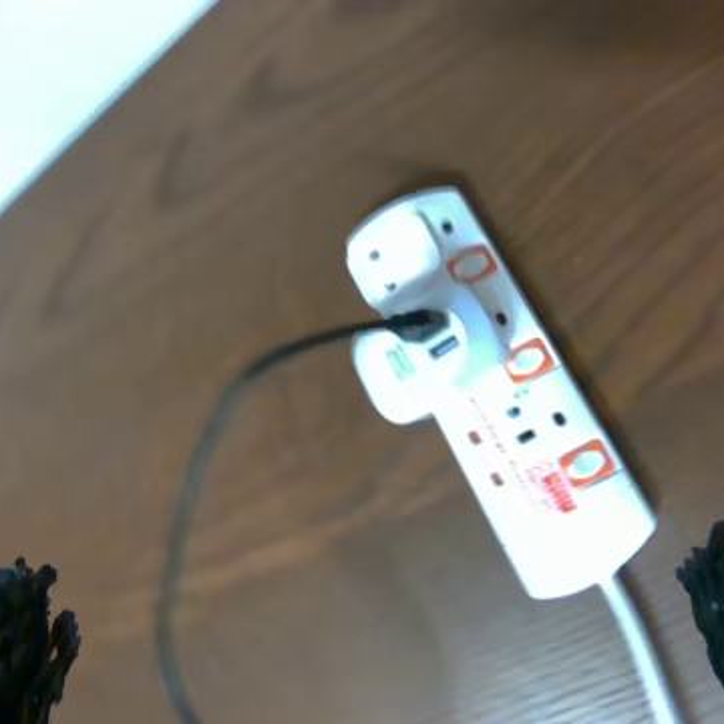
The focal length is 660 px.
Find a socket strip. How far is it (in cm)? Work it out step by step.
Position in the image: (479, 379)
Edges: (369, 218), (591, 584)
Apparent span = sqrt((591 - 369)^2 + (584 - 218)^2) = 428 px
True span: about 20.8 cm
Depth = focal length * true span / apparent span = 660 * 20.8 / 428 = 32.1 cm
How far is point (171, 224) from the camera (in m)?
0.447
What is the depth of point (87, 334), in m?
0.479
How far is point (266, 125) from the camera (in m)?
0.415
